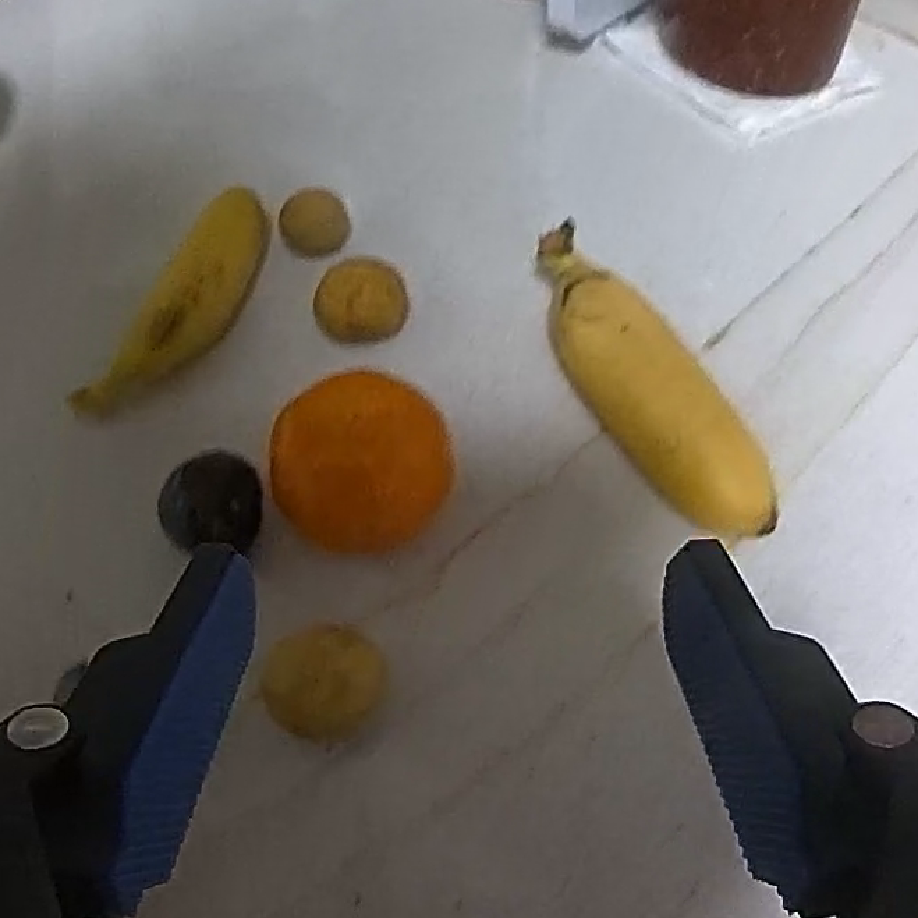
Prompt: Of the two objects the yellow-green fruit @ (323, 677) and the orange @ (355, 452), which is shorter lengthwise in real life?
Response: The yellow-green fruit.

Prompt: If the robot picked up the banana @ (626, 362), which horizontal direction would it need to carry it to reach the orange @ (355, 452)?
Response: Left.

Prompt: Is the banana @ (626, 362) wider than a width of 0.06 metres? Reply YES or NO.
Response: NO.

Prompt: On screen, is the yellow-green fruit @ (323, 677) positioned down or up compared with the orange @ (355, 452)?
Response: Down.

